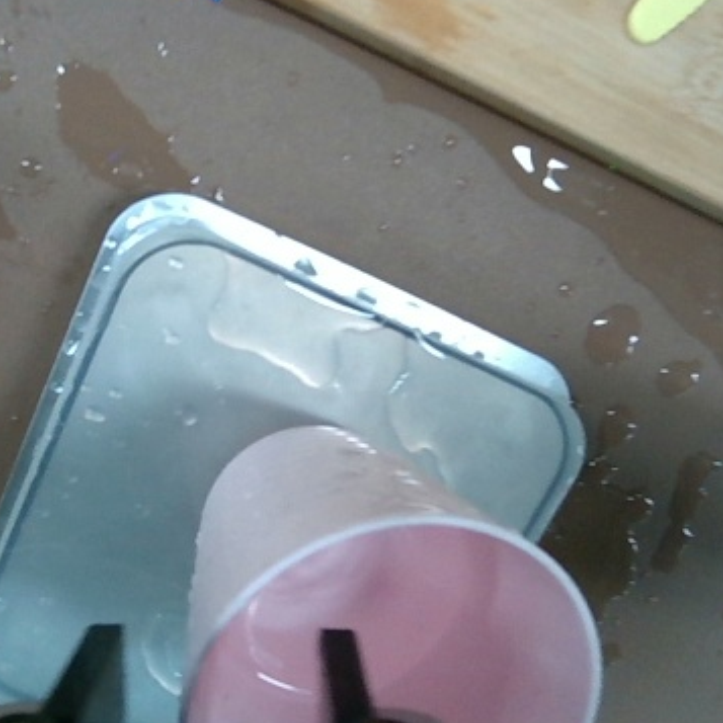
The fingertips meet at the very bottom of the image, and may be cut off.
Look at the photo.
To bring the fingertips to the pink cup, the gripper must move 1.9 cm right, 4.3 cm up and 3.1 cm back.
